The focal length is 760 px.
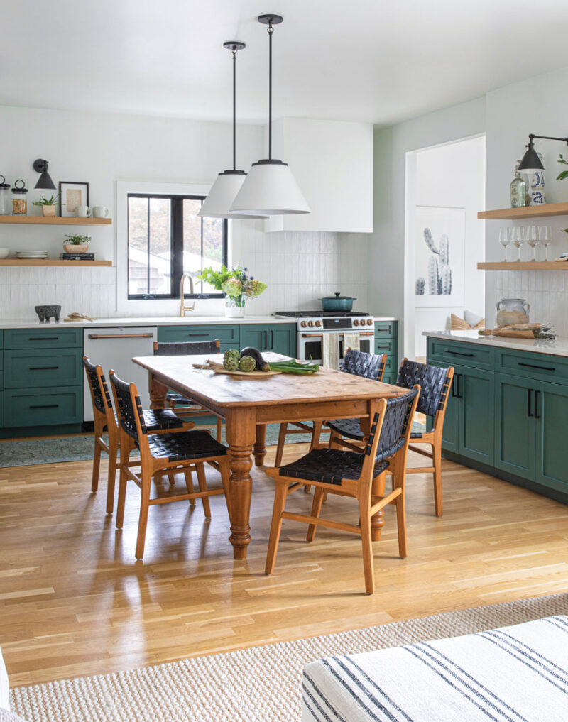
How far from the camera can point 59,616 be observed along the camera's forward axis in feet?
9.74

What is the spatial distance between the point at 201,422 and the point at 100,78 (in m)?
2.90

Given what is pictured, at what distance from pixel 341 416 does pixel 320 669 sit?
197 cm

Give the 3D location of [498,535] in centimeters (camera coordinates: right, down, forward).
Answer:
(110, 90, 391)

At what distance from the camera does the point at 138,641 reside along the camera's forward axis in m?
2.77

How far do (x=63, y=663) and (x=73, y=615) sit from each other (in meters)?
0.37

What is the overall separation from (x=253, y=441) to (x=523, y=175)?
3.06 m

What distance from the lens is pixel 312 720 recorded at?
168 centimetres

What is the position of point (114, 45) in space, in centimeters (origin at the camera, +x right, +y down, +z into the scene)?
(-104, -193, 465)

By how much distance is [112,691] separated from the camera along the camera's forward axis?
2438mm

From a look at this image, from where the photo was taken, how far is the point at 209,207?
4.58 metres

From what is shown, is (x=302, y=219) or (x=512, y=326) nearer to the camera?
(x=512, y=326)

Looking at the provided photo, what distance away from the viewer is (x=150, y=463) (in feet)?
11.6

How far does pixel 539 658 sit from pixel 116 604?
6.12ft

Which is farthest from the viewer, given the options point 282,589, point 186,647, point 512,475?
point 512,475

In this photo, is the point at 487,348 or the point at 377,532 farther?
the point at 487,348

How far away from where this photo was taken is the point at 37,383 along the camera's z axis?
6.09 metres

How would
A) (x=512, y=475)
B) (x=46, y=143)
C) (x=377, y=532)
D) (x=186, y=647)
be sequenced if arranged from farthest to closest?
(x=46, y=143)
(x=512, y=475)
(x=377, y=532)
(x=186, y=647)

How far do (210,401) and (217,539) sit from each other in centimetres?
82

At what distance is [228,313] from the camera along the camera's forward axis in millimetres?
6957

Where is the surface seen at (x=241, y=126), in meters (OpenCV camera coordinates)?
(-0.41, -2.24, 7.25)

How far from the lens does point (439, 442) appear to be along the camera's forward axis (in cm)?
429

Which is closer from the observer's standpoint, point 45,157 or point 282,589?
point 282,589
